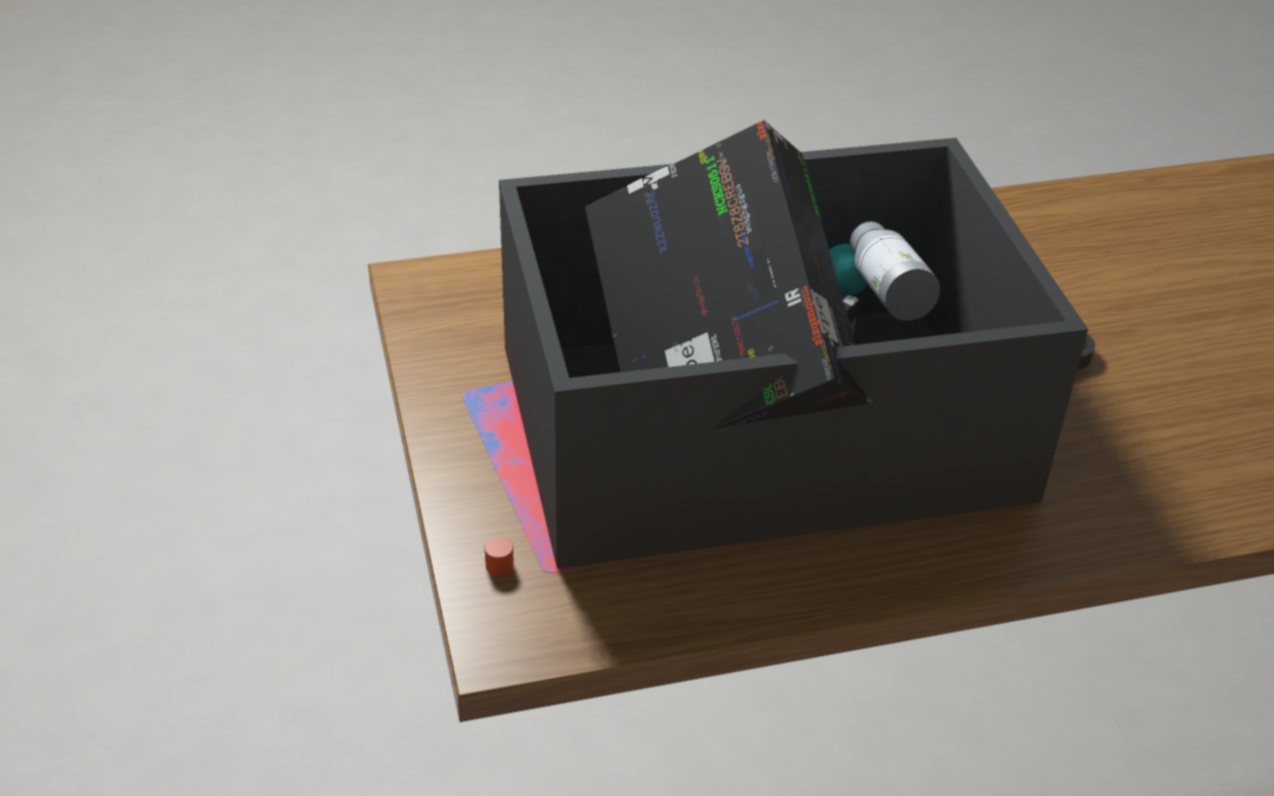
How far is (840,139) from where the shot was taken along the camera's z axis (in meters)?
2.976

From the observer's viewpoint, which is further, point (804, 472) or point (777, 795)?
point (777, 795)

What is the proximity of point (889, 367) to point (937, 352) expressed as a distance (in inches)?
1.37

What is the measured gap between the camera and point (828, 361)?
41.78 inches

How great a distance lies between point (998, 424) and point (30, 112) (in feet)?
7.767

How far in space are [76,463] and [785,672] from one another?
105.2 centimetres

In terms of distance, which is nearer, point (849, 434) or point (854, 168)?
point (849, 434)

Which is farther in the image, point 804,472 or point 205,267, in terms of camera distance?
point 205,267

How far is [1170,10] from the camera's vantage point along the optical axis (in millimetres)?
3418

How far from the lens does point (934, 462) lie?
3.822 feet

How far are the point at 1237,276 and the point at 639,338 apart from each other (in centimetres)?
63.8

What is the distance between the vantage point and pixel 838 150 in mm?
1281

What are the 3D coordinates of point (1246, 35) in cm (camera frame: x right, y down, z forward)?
(128.9, -76.7, 333.9)

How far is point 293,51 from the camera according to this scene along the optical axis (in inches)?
125.22

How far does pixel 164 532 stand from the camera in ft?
7.062

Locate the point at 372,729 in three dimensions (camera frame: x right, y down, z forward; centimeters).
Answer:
(-32.0, 40.2, 191.1)

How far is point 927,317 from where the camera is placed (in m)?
1.383
